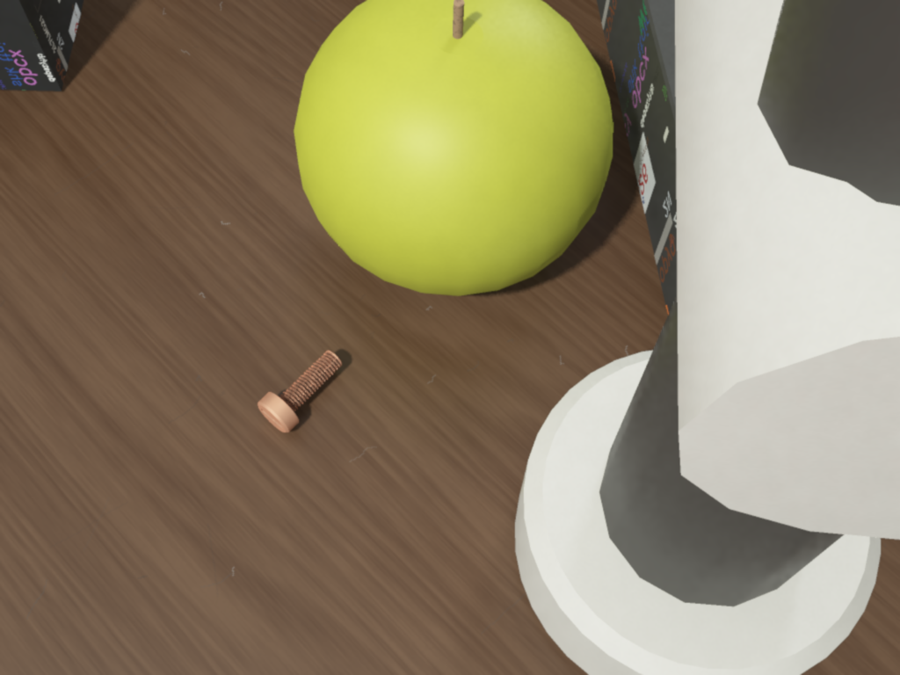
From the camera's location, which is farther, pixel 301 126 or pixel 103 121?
pixel 103 121

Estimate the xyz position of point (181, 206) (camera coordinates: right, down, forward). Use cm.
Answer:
(-8.1, -3.9, 31.2)

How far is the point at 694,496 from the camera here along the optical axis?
7.07 inches

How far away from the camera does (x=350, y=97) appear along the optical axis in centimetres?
24.4

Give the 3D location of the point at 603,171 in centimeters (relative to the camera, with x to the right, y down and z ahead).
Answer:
(3.9, -4.2, 26.4)

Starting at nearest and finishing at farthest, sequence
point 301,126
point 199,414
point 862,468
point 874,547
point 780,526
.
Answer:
point 862,468
point 780,526
point 874,547
point 301,126
point 199,414

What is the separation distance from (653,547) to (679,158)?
0.102 m

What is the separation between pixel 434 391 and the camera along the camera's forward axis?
0.938 ft

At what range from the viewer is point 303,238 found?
308mm

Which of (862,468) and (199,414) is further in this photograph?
(199,414)

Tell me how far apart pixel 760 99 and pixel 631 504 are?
0.111 meters

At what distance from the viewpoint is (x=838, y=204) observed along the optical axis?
4.07 inches

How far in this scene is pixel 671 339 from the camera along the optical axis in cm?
16.7

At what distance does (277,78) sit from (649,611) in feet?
0.681

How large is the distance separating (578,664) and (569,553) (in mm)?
36

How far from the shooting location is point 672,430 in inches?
6.84

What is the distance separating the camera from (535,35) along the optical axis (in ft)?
0.812
